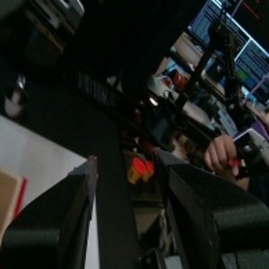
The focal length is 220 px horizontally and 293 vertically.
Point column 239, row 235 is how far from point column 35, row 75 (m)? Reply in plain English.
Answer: Between point column 35, row 75 and point column 239, row 235, the distance is 0.560 metres.
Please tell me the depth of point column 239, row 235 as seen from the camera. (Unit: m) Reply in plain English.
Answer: Point column 239, row 235 lies at roughly 0.074 metres from the camera.
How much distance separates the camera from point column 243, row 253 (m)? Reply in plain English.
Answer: Seen from the camera, point column 243, row 253 lies at a depth of 0.074 metres.
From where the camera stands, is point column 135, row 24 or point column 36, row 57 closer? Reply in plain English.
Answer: Between point column 135, row 24 and point column 36, row 57, the lens is nearest to point column 36, row 57.
